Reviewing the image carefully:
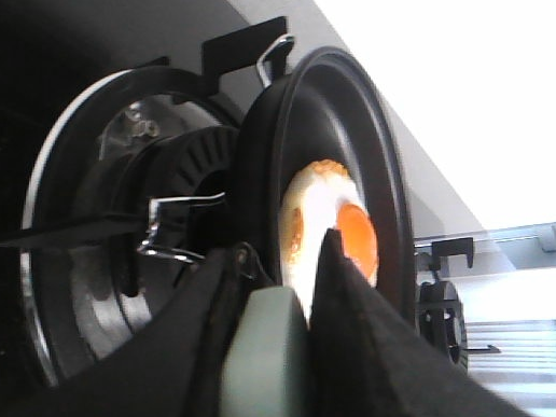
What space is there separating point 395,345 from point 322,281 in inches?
1.34

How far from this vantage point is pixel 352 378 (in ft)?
0.278

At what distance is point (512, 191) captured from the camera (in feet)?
3.212

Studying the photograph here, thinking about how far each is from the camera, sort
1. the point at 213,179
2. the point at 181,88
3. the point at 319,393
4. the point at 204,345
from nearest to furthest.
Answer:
the point at 204,345 → the point at 319,393 → the point at 213,179 → the point at 181,88

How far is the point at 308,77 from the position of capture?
254 mm

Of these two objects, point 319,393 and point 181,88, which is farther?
point 181,88

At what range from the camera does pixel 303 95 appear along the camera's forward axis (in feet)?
0.852

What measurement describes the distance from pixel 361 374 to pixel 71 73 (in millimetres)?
193

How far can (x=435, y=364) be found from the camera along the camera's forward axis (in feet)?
0.254

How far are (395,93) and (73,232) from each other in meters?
0.549

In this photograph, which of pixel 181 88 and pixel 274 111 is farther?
pixel 181 88

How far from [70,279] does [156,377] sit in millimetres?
138

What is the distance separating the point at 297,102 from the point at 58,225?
0.447ft

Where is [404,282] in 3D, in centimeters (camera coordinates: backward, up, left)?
(-29.7, -4.1, -7.0)

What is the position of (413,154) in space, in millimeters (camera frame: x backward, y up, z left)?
(-719, 74, -185)

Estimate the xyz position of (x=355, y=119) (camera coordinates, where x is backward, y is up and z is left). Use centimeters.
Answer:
(-27.8, 4.8, -4.1)

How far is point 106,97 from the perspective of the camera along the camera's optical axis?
0.216 m

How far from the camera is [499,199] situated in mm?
1028

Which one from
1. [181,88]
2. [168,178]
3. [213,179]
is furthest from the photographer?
[181,88]

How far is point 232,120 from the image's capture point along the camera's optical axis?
0.989ft

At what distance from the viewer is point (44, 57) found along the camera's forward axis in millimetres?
213

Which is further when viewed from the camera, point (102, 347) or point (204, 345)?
point (102, 347)
